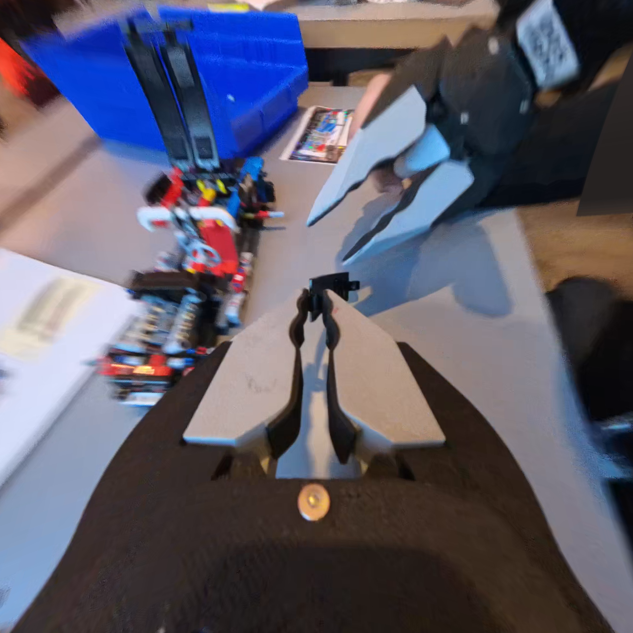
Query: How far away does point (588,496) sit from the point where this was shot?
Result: Approx. 151 mm
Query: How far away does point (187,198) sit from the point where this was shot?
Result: Approx. 265 mm
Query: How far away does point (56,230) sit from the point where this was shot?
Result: Approx. 309 mm
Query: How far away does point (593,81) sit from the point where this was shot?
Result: Approx. 363 mm
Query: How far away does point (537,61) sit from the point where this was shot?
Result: Approx. 154 mm
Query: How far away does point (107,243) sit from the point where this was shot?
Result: Approx. 292 mm
